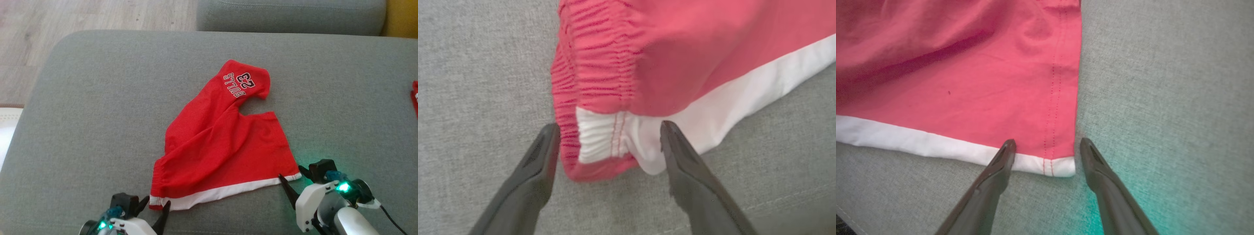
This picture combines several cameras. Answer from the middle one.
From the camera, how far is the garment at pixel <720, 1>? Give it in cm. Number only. 13
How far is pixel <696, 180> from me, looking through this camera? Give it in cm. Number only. 8
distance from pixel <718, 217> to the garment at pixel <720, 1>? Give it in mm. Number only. 109
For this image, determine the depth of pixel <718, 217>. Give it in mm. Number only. 68
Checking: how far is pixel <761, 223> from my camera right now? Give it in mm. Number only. 146
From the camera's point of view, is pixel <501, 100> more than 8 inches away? no
